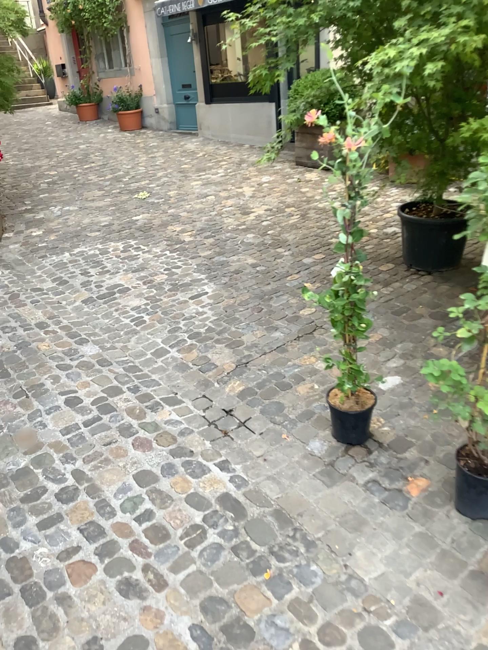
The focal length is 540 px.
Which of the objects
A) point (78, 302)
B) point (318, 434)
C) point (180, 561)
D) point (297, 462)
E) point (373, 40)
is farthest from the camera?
point (78, 302)

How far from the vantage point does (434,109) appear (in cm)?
318

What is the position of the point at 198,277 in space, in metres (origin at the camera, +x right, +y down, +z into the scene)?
(-0.34, -0.31, 4.06)

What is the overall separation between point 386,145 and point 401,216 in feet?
2.54

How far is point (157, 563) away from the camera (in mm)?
1779

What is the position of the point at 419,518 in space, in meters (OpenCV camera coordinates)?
(0.63, 0.72, 1.94)

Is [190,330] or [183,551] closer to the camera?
[183,551]

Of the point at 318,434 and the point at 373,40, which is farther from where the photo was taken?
the point at 373,40

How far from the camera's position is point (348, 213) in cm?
185

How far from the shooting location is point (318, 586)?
1685 mm

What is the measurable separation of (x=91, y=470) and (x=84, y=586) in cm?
55

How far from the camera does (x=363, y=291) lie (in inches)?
81.5

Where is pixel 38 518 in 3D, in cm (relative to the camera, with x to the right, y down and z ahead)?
(-75, 74, 198)

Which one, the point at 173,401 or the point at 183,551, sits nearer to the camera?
the point at 183,551

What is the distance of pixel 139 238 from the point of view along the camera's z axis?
493cm

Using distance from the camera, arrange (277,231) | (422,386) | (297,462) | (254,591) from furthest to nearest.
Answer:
(277,231), (422,386), (297,462), (254,591)

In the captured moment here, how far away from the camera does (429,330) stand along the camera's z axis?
3.10m

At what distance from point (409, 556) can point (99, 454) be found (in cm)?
128

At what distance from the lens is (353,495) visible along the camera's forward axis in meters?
2.05

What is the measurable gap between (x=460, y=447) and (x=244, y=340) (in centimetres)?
151

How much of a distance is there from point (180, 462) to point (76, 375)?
95cm

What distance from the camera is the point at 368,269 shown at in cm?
399

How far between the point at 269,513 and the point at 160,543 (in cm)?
41
